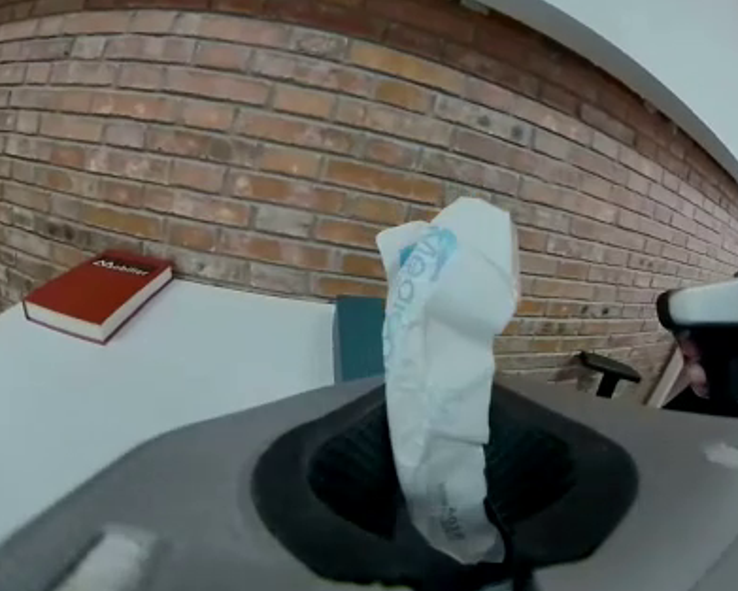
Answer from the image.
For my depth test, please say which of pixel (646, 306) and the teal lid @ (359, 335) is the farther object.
pixel (646, 306)
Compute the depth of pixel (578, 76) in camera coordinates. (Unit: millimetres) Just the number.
428
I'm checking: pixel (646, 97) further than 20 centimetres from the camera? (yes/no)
Yes
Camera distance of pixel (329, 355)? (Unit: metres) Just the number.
0.481
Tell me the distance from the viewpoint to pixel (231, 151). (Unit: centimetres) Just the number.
48.6
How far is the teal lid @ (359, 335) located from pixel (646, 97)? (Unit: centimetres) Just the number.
89.2
